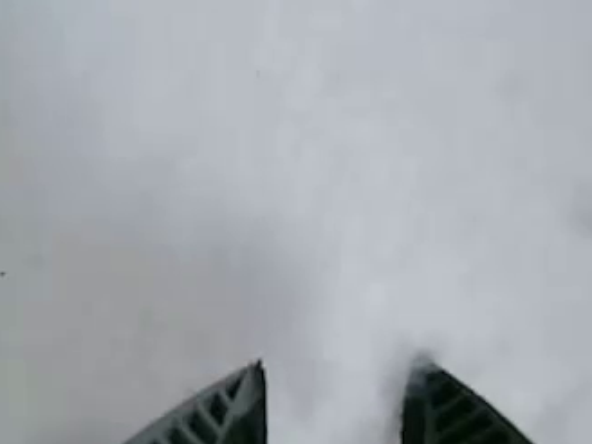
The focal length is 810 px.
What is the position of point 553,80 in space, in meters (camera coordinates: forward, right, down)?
(0.173, 0.054, -0.030)

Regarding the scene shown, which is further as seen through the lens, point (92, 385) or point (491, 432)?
point (92, 385)

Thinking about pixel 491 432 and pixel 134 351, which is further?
pixel 134 351

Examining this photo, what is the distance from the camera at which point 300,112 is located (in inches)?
6.84

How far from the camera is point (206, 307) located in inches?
6.52

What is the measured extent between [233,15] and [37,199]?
58 mm

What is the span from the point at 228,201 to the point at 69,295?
3.8cm

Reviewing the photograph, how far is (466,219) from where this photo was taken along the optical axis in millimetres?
167

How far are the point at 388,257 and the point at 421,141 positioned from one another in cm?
2.6

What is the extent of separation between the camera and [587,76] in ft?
0.567

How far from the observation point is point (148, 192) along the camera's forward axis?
17.1 centimetres

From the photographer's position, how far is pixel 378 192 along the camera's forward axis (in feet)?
0.555

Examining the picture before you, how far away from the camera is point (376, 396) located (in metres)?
0.160

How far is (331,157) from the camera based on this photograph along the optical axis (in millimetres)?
171

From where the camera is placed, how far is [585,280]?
0.536 ft

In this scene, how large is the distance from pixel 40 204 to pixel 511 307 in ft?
0.326

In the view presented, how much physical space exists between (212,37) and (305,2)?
2.2 centimetres

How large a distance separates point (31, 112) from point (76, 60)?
0.58 inches

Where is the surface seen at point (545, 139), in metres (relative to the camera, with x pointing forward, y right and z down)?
(0.170, 0.052, -0.017)

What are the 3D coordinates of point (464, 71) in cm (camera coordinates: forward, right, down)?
(17.4, 3.6, -3.2)
